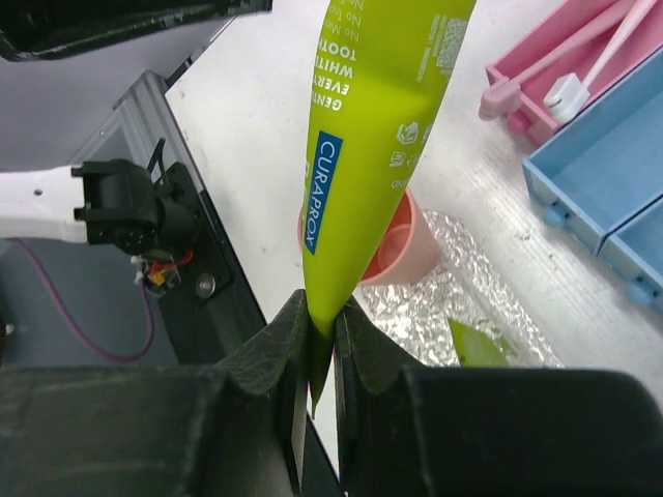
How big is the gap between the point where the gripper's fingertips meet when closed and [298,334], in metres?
0.052

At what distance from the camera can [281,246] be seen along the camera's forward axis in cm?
46.7

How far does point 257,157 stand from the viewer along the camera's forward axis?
507mm

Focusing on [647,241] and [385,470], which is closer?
[385,470]

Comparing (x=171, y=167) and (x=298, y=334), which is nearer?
(x=298, y=334)

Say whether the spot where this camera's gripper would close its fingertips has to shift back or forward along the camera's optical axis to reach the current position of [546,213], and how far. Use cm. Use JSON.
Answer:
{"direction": "forward", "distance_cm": 15.5}

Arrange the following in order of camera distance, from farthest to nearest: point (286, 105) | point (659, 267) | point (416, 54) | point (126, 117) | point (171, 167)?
1. point (126, 117)
2. point (171, 167)
3. point (286, 105)
4. point (659, 267)
5. point (416, 54)

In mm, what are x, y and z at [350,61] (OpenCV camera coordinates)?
(5, -40, 88)

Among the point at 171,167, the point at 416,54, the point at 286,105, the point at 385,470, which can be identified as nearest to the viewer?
the point at 385,470

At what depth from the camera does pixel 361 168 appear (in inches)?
3.77

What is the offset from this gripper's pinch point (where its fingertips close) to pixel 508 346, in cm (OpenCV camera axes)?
(14.8, 6.2, 18.0)

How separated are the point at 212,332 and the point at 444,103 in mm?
364

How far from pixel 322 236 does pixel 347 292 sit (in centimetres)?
1.9

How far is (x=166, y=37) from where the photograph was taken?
0.614 meters

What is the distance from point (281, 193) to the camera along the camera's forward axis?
0.479m

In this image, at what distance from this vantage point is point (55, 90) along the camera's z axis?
600 mm

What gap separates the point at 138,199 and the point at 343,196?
0.377 m

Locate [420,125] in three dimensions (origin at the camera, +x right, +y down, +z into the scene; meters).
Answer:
(0.021, -0.028, 0.093)

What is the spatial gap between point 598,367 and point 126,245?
1.486 ft

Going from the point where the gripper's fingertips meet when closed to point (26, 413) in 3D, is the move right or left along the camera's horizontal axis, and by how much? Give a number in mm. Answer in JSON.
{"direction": "left", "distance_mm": 20}

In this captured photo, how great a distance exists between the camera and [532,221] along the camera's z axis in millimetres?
346

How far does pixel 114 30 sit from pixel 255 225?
37.7cm

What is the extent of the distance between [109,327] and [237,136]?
0.331 meters

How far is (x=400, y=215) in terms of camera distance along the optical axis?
1.236 ft

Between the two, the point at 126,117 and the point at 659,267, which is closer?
the point at 659,267

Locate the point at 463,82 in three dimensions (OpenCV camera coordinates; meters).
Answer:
(0.131, -0.161, 0.397)

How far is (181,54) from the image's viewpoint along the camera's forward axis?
0.644 m
